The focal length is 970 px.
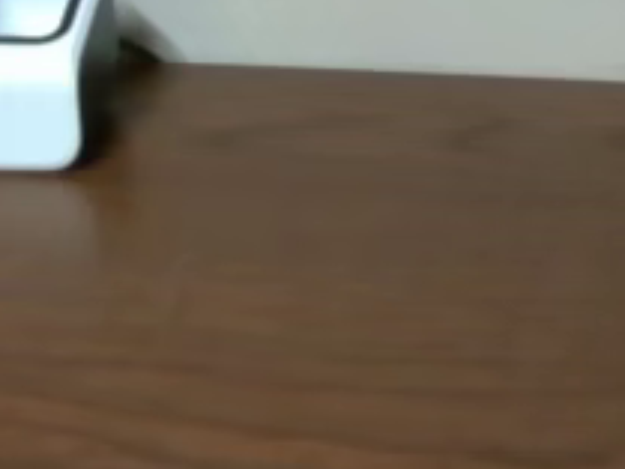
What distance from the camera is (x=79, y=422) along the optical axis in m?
0.351

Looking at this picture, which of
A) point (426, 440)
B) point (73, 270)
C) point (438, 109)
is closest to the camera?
point (426, 440)

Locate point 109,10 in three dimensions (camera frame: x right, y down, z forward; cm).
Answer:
(-11.0, -12.3, 53.6)

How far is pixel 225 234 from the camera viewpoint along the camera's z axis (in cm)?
45.1

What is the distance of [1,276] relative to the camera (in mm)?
428

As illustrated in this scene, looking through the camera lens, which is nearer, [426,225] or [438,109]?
[426,225]

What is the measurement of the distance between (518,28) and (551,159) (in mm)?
116

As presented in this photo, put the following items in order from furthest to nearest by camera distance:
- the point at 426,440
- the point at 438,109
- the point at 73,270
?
the point at 438,109 > the point at 73,270 > the point at 426,440

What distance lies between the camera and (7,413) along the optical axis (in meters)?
0.355

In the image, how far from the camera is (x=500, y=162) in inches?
19.74

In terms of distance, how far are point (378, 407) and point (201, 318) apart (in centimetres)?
8.8

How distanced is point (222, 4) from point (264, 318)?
0.271 metres

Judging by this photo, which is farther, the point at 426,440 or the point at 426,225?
the point at 426,225

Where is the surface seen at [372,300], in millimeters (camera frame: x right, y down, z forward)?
(26, 27, 405)

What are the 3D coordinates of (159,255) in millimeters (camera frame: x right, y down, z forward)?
(-67, 9, 438)

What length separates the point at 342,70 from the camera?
1.980ft

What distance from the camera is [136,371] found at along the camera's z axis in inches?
14.62

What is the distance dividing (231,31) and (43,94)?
0.164 m

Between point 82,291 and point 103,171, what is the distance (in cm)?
10.3

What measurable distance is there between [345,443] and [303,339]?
59mm

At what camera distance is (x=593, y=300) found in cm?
40.0

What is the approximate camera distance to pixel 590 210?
45.9 cm
